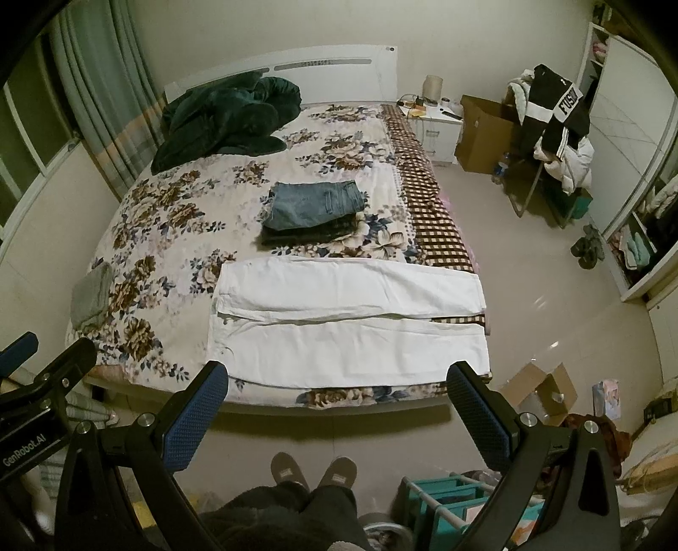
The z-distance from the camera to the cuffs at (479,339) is 67.6 centimetres.
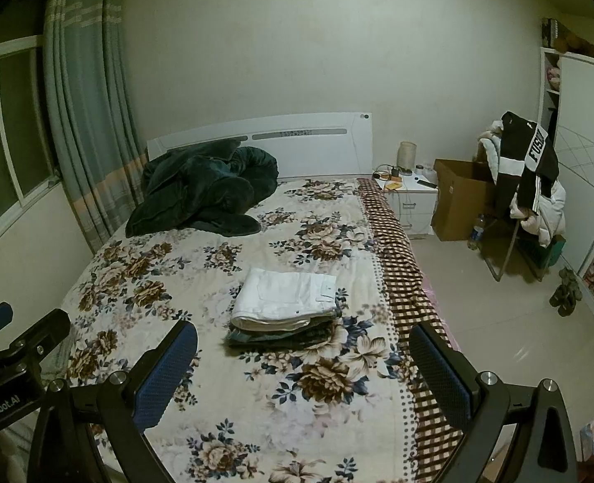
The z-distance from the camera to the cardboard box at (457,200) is 159.2 centimetres.
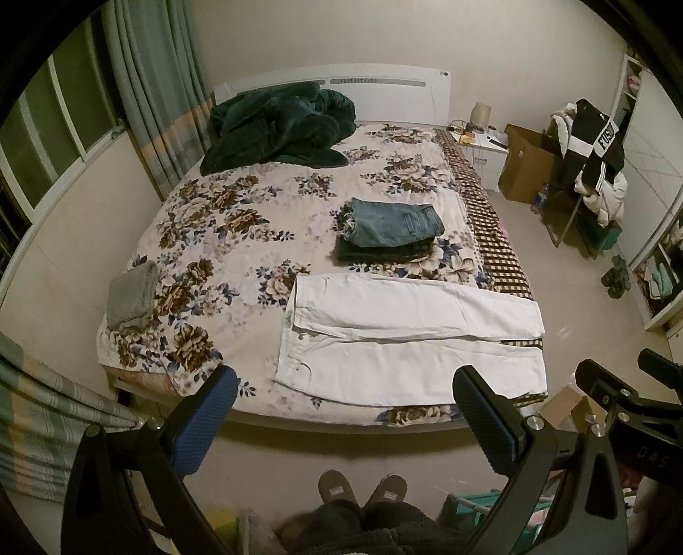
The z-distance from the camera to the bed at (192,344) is 71.5 centimetres.
